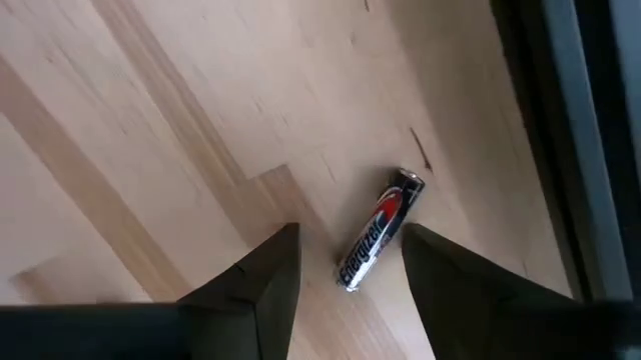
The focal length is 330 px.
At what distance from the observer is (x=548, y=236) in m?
0.096

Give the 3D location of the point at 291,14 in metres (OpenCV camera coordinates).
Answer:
(-0.008, -0.040, 0.077)

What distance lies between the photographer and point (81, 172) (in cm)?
9.2

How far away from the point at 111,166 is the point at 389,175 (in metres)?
0.078

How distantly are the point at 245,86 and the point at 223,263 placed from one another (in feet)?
0.179

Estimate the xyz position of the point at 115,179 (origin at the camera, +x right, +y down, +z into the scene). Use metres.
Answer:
(-0.061, 0.000, 0.093)

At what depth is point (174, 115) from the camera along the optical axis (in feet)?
0.283

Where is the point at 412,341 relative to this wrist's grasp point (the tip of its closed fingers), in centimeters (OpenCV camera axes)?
(1.9, 3.6, 0.1)

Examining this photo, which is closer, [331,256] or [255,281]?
[255,281]

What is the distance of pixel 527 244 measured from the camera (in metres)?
0.097

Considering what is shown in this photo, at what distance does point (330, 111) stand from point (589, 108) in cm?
6.1

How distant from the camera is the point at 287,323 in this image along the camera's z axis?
0.269 feet

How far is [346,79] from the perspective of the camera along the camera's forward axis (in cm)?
8.2

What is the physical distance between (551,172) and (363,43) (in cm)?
6.0

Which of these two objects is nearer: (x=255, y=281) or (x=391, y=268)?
(x=255, y=281)

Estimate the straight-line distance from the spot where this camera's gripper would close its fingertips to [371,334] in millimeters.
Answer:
34

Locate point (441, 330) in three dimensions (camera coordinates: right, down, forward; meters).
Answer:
(0.028, 0.037, 0.080)

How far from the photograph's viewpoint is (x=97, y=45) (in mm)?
81

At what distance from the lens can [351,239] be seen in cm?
9.8

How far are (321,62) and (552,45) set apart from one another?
52 mm

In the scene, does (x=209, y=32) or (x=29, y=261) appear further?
(x=29, y=261)

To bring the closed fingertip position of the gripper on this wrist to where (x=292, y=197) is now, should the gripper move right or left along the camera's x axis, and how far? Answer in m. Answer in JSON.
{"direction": "left", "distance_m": 0.020}

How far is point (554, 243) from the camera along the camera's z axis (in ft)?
0.317

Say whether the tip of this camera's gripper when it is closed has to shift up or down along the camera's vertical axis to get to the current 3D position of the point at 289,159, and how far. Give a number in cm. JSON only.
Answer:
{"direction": "up", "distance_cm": 2.4}

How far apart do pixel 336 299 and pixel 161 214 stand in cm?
6.0
